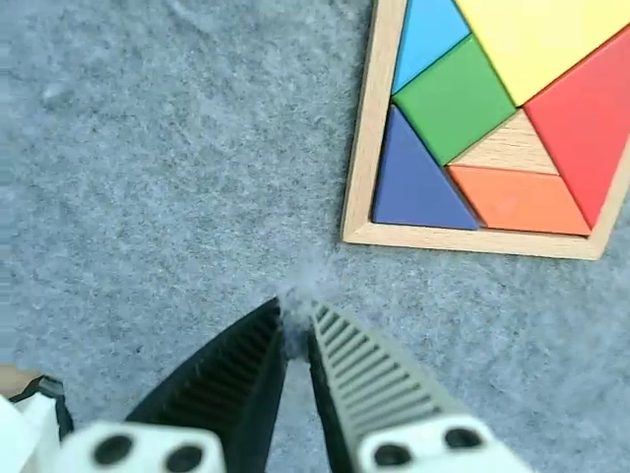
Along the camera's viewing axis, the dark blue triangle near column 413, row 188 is 18.3cm out.
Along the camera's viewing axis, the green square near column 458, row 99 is 17.0cm out.
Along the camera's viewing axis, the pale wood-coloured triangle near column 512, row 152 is 18.0cm out.
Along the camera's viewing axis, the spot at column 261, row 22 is 16.5cm out.
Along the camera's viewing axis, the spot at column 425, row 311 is 21.7cm out.
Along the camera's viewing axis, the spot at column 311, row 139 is 18.2cm out.
